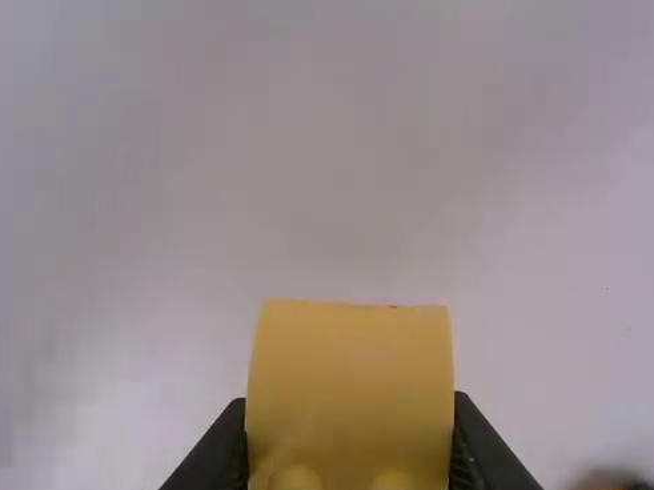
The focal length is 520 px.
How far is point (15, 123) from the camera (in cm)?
16.2
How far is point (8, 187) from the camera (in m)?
0.168
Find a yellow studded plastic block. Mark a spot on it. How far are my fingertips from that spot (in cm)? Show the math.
Where the fingertips would meet: pixel (347, 426), depth ≈ 9.5 cm
Yellow studded plastic block: pixel (352, 382), depth ≈ 8.0 cm
Ahead = object depth − fingertip depth = 8.0 − 9.5 = -1.5 cm
Right of the fingertips ≈ 0.1 cm
Down from the fingertips ≈ -1.2 cm
Distance = √(ahead² + right² + down²) = √((-1.5)² + 0.1² + (-1.2)²) = 1.9 cm
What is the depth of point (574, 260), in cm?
16.1
